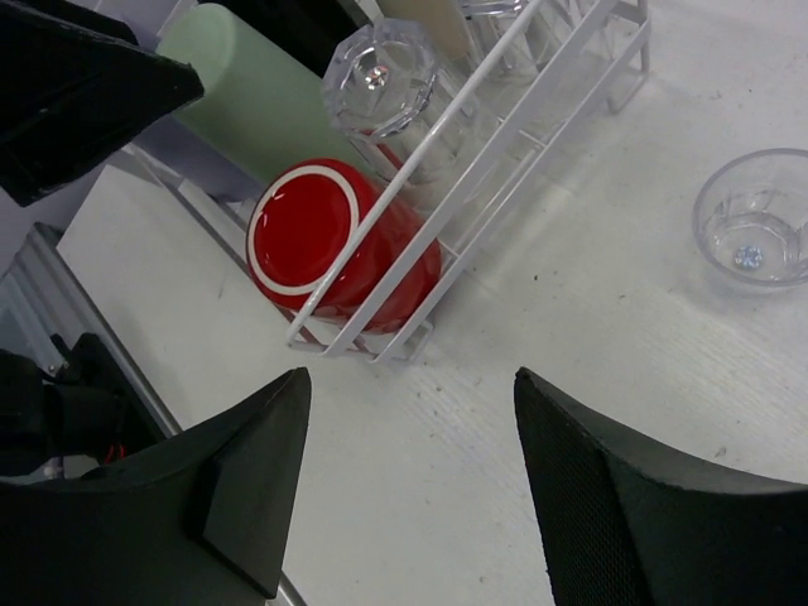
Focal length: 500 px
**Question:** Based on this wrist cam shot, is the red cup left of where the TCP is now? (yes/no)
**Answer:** yes

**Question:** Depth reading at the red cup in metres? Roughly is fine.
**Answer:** The depth is 0.26 m.

